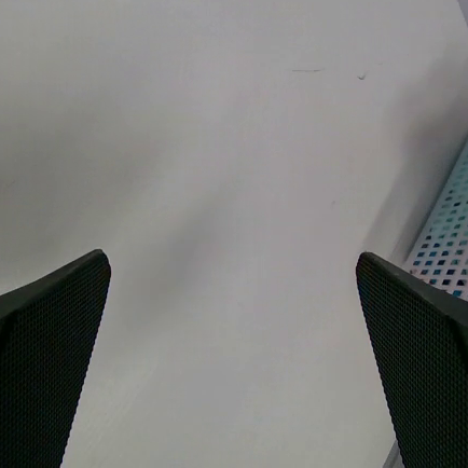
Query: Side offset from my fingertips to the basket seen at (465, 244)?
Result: Right 20.1 cm.
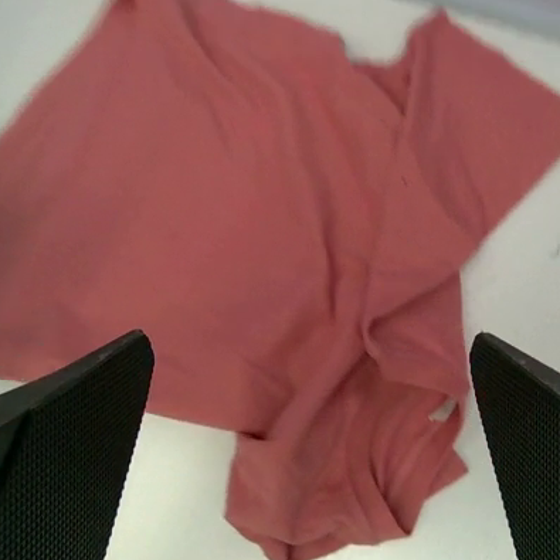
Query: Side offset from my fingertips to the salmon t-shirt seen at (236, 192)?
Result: Left 7.5 cm.
